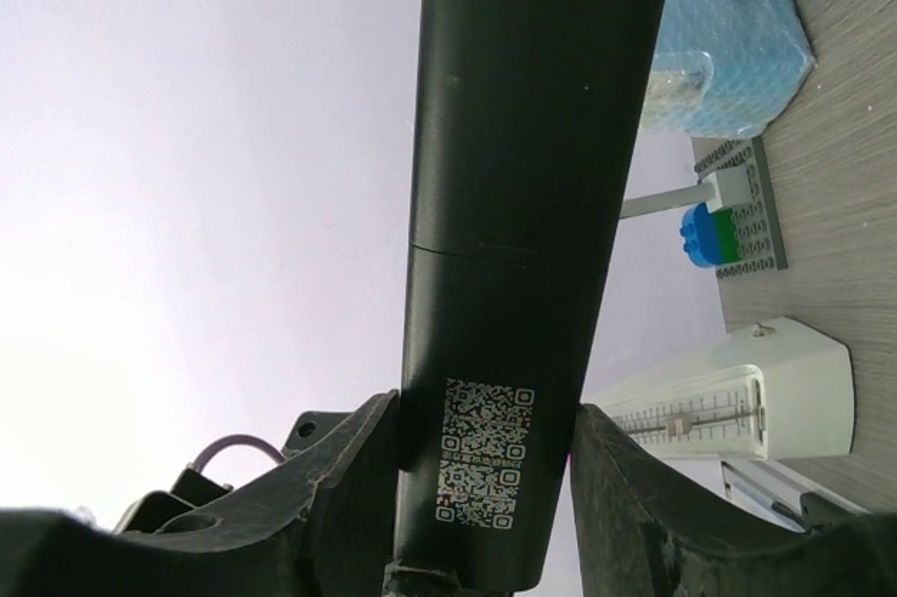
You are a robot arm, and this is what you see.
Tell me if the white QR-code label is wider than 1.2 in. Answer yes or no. no
